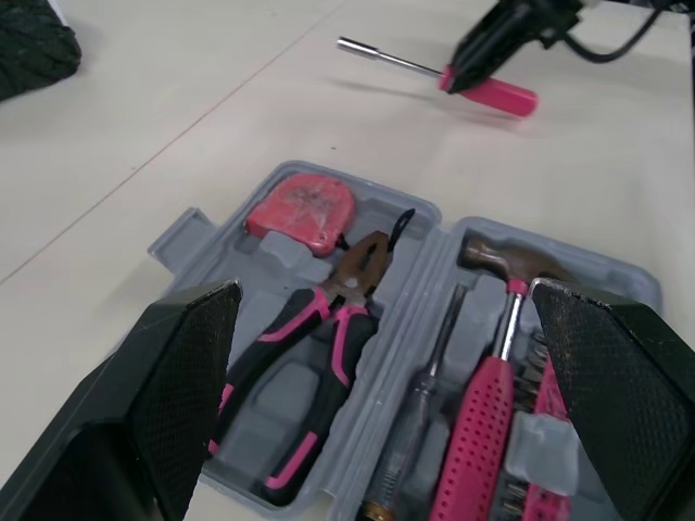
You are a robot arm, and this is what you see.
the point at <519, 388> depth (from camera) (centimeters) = 20.8
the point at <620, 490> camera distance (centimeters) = 7.0
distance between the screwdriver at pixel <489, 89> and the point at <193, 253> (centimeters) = 27.4
